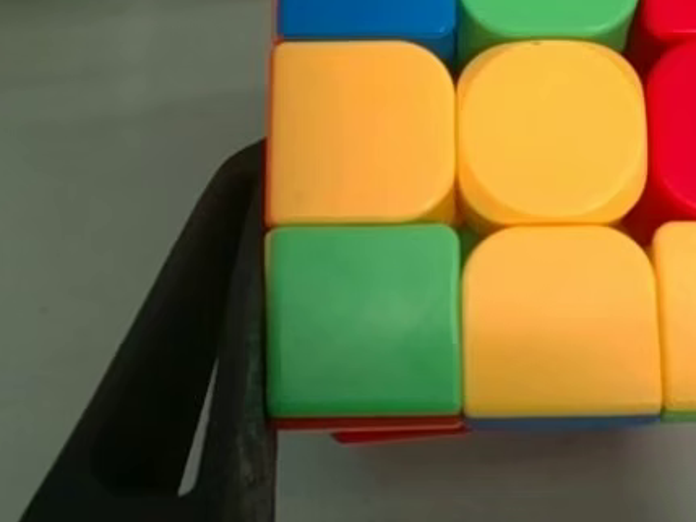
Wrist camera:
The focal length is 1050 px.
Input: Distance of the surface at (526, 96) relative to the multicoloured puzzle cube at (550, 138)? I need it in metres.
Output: 0.005
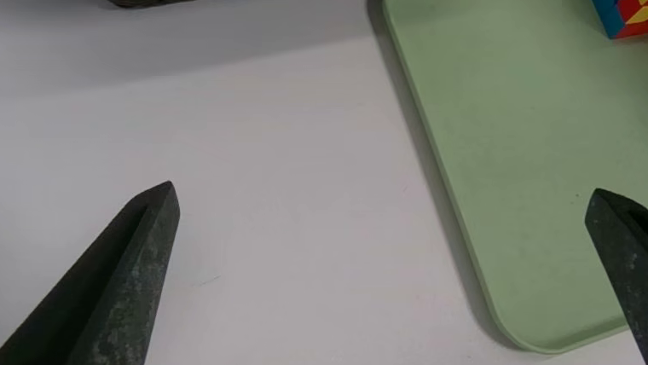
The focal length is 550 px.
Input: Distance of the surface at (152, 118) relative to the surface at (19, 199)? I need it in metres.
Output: 0.084
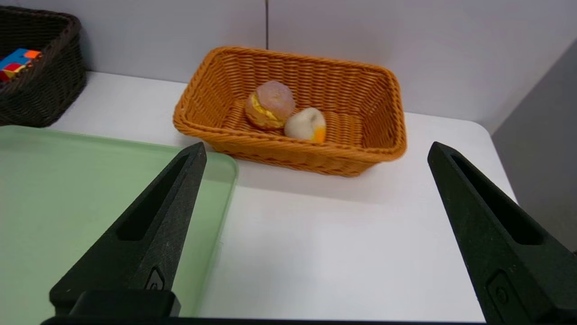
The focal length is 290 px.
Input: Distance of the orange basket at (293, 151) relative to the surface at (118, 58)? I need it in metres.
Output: 0.399
